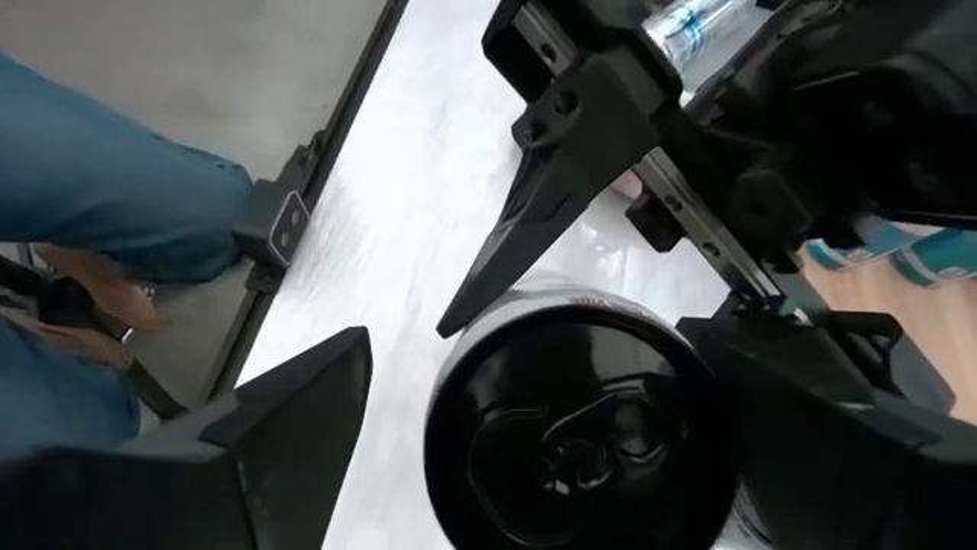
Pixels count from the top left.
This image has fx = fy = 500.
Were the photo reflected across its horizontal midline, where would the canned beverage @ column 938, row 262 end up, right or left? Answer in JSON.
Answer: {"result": "right"}
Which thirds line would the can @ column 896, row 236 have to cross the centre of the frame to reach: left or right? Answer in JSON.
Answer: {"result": "left"}
